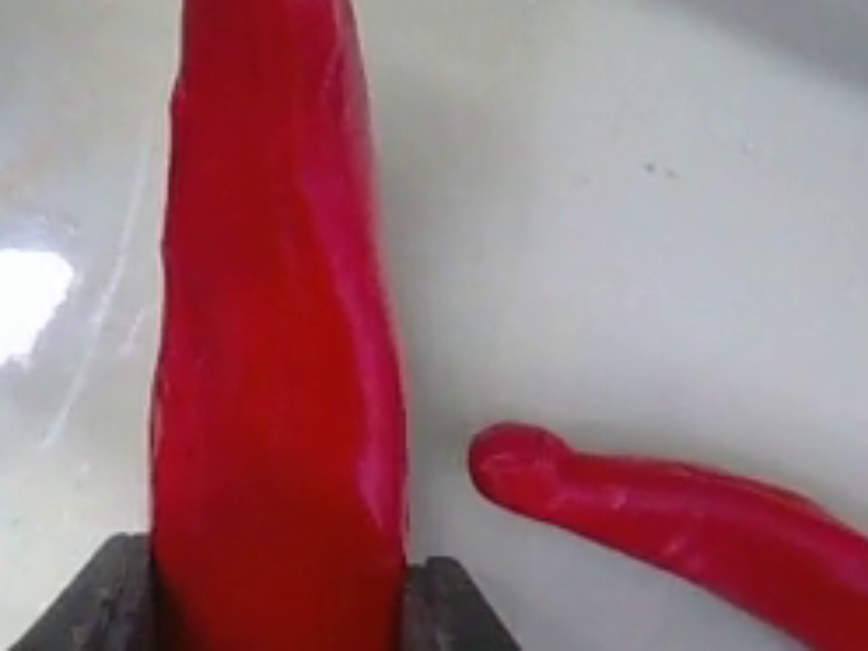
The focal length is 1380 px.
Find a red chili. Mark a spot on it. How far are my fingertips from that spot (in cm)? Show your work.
Where the fingertips would meet: pixel (323, 565), depth ≈ 14.9 cm
Red chili: pixel (267, 173), depth ≈ 11.2 cm
Forward = object depth − fingertip depth = 11.2 − 14.9 = -3.7 cm
Right of the fingertips ≈ -0.4 cm
Down from the fingertips ≈ -3.6 cm
Straight-line distance = √(forward² + right² + down²) = √((-3.7)² + (-0.4)² + (-3.6)²) = 5.2 cm
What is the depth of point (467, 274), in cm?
14.8
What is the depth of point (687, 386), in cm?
15.3
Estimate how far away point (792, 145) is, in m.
0.145
